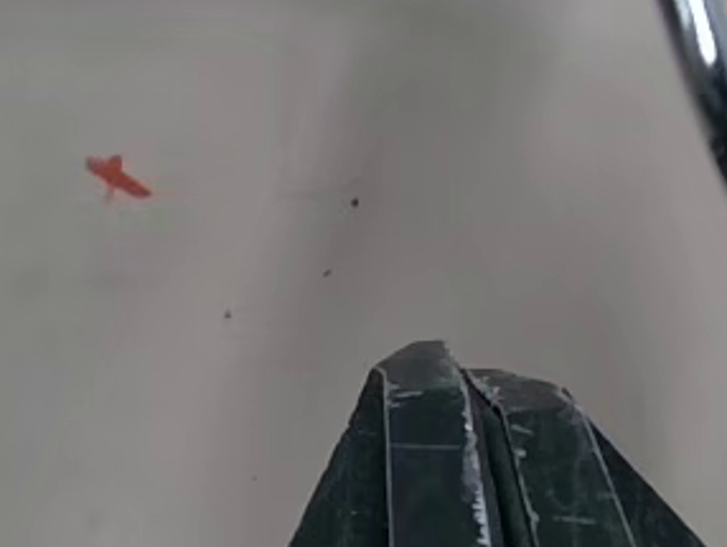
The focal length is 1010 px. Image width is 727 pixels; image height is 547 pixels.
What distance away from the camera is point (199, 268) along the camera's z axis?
0.654 ft

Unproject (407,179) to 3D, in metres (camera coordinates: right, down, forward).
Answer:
(0.010, -0.020, 0.213)

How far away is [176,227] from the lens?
203mm

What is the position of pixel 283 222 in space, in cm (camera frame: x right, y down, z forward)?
(-1.6, -1.0, 20.6)

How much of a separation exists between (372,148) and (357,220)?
0.018 meters

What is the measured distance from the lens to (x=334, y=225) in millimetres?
207

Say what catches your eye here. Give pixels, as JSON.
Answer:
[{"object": "silvery shackle", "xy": [705, 34]}]

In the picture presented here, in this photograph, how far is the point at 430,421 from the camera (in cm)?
7.5

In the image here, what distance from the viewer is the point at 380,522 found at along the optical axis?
69 millimetres

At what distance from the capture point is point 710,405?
19.4cm

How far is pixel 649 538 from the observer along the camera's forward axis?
0.067m

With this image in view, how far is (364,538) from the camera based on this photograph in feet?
0.223
